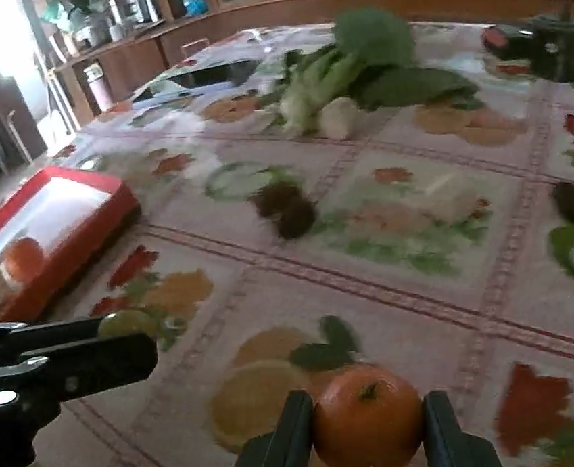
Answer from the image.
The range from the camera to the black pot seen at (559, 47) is 0.30 m.
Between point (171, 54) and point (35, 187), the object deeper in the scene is point (171, 54).
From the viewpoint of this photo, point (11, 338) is 0.13 m away.
